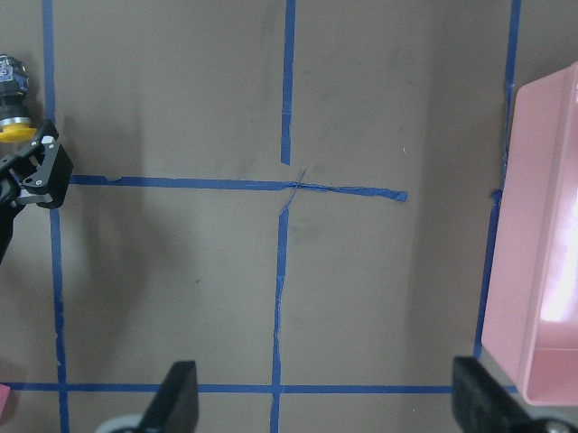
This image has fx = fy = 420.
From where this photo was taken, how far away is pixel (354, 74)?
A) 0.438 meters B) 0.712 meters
A)
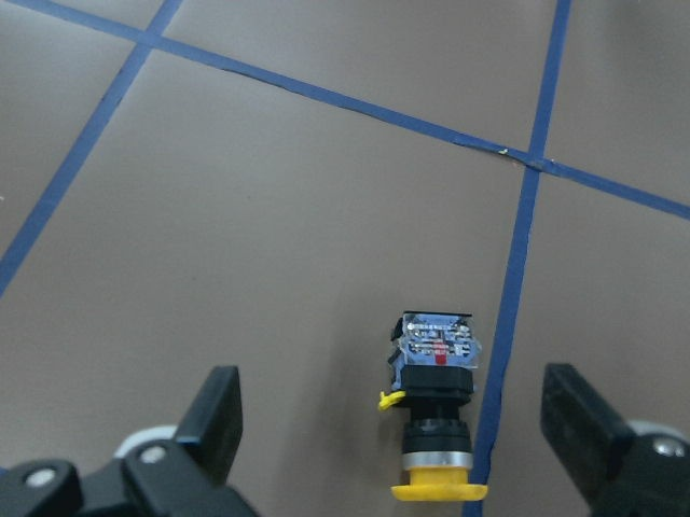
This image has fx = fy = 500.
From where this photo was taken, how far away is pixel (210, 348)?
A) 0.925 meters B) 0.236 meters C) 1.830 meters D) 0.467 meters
B)
